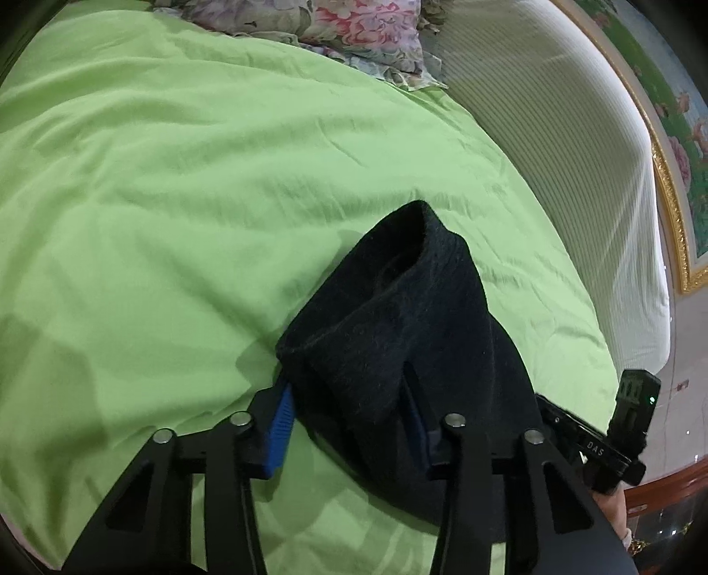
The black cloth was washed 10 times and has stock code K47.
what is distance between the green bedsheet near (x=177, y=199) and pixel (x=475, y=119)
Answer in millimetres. 582
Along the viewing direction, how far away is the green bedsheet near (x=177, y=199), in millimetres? 121
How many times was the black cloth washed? The black cloth was washed 10 times.
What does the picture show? Black grippers are handling a dark piece of cloth on a bed with a light green sheet.
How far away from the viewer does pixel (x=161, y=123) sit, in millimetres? 121
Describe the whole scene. A crumpled black cloth lies on a light green bedsheet, with black gripper fingers reaching in from the bottom and another black device held by a hand at the right. A floral pillow sits at the top, beside a pale ribbed surface. Part of a gold-framed picture shows in the upper right corner.
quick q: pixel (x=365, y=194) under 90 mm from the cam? no
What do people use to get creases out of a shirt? An iron
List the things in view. Black cloth, green bedsheet, floral pillow, gold-framed picture, black grippers, hand
